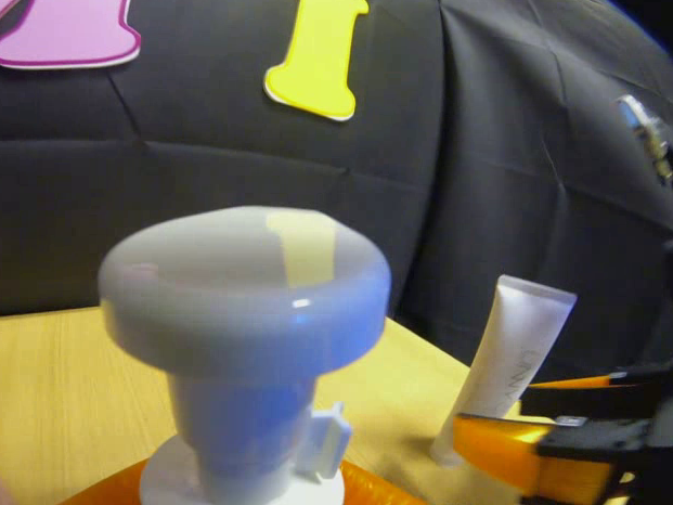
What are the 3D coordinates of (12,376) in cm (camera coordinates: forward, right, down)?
(19.3, -29.0, 12.4)

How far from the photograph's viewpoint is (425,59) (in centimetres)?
53.6

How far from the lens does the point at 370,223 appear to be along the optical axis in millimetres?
587

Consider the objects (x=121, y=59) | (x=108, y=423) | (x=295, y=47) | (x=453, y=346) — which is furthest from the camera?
(x=453, y=346)

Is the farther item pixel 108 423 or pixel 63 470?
pixel 108 423

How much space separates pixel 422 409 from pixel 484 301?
42.7cm

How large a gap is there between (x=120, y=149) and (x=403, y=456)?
41.5cm

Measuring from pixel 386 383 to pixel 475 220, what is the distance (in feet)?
1.462

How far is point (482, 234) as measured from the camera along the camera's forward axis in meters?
0.653

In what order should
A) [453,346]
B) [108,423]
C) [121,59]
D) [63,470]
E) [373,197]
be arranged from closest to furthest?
[63,470] → [108,423] → [121,59] → [373,197] → [453,346]

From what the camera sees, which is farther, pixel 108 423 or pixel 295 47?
pixel 295 47

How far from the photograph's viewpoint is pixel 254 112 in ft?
1.223

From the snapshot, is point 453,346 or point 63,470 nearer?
point 63,470

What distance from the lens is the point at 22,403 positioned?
0.171 meters

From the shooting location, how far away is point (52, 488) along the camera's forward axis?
11.5 cm

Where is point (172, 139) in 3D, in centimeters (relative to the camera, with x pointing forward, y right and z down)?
(32.2, -16.4, -14.3)

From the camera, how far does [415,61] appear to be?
0.521 m

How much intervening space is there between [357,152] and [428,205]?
0.806 ft

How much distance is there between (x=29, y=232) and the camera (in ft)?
0.829

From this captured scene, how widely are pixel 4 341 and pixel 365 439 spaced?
1.273ft

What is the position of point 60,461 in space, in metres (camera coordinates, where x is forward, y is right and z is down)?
(0.139, -0.182, 0.164)

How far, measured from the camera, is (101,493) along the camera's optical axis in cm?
6.6

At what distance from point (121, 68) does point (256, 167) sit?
208mm
